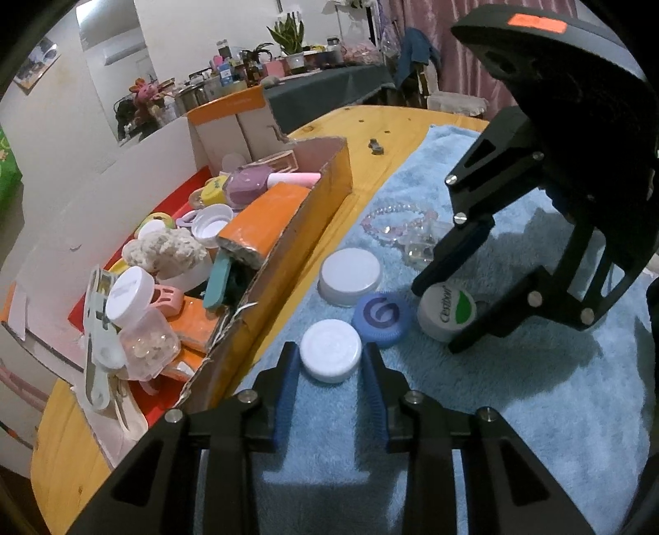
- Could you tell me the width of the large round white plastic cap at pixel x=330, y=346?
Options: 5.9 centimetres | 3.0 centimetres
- 3.0 centimetres
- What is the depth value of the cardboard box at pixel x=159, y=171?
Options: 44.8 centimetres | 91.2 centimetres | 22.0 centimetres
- 22.0 centimetres
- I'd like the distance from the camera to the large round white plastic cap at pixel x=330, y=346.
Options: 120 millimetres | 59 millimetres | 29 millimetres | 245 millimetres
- 120 millimetres
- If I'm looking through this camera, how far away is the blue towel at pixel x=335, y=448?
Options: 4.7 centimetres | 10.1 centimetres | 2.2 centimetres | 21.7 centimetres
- 10.1 centimetres
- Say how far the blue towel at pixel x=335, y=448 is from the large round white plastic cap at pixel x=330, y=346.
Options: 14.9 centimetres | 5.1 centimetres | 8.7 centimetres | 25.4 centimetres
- 5.1 centimetres
